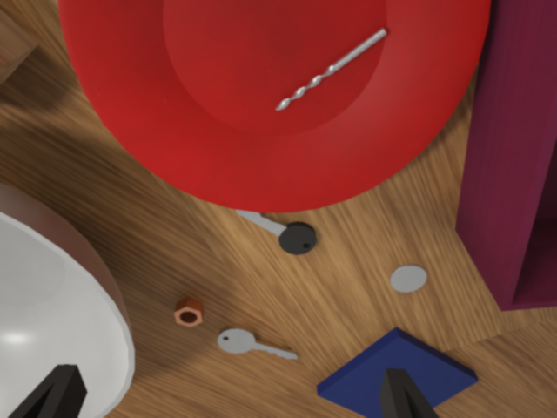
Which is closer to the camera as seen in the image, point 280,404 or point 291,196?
point 291,196

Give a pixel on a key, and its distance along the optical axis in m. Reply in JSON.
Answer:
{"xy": [285, 232], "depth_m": 0.237}

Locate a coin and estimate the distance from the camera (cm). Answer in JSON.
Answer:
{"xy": [408, 278], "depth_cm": 25.9}

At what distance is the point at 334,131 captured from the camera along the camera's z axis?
200mm

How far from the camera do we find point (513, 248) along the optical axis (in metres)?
0.176

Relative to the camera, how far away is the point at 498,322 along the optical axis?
28.6cm

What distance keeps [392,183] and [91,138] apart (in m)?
0.150

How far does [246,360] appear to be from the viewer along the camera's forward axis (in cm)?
30.7

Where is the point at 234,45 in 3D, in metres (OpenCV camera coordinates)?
(-0.018, -0.067, 0.180)

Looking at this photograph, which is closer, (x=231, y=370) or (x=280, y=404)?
(x=231, y=370)

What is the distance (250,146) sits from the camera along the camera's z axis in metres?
0.203

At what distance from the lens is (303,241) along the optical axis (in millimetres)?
240

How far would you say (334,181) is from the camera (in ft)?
0.676

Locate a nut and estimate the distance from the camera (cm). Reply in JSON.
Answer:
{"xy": [189, 316], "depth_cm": 27.6}

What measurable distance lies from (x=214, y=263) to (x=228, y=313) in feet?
0.140

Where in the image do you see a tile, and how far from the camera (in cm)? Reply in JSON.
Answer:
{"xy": [395, 353], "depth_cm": 29.0}

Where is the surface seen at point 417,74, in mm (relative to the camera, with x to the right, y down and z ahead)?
(57, -56, 181)

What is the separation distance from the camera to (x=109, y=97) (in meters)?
0.180

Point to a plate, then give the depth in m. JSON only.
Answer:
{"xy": [254, 57], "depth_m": 0.183}

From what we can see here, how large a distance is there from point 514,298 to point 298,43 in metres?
0.145

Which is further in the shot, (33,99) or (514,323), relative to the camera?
(514,323)

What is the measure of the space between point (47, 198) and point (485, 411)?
35.2 centimetres
